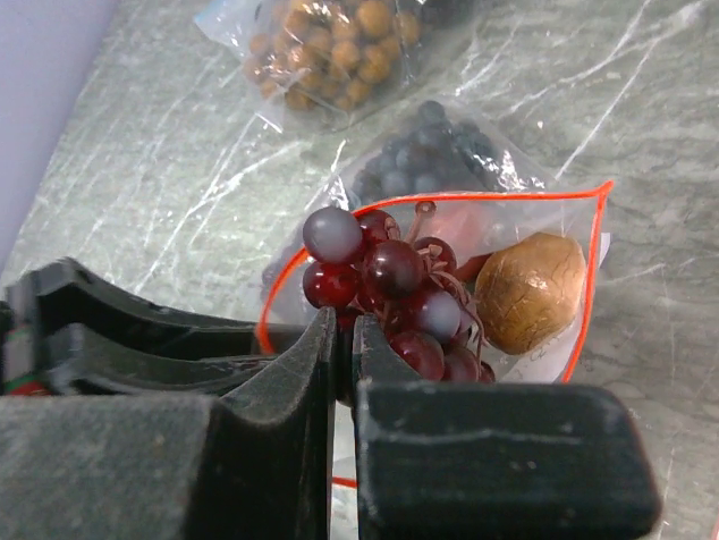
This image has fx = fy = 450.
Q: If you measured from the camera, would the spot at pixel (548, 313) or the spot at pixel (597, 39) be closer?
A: the spot at pixel (548, 313)
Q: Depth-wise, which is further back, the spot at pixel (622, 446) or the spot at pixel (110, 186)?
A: Looks like the spot at pixel (110, 186).
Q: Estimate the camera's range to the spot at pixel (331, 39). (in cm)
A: Roughly 34.0 centimeters from the viewpoint.
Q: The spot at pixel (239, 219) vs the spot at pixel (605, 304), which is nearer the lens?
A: Pretty sure it's the spot at pixel (605, 304).
